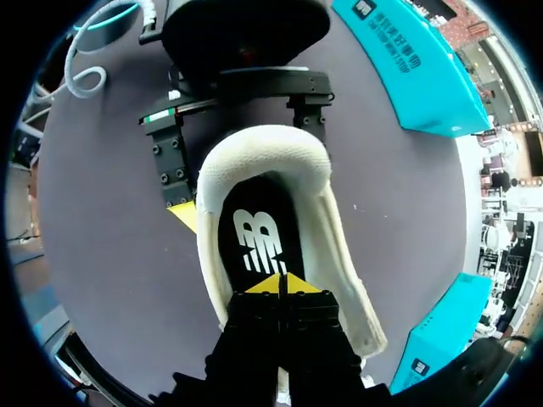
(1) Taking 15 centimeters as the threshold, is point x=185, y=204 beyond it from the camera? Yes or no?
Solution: No.
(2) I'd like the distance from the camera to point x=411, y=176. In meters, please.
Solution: 0.223 meters.
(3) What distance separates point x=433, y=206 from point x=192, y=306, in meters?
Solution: 0.399 meters.
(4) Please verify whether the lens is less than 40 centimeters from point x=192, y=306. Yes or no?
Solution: Yes.
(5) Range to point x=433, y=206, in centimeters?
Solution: 24.5 centimeters.
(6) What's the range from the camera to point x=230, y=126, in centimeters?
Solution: 15.5 centimeters.
